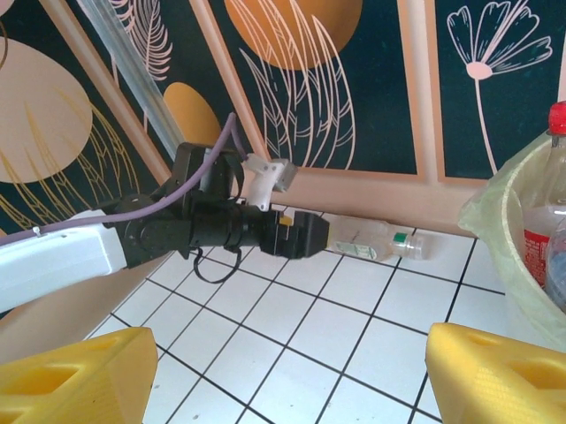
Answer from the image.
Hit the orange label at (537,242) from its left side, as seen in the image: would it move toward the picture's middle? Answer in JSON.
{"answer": "no"}
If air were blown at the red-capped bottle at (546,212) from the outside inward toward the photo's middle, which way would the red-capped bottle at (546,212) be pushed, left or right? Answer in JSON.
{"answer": "left"}
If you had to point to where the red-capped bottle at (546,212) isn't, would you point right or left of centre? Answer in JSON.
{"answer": "left"}
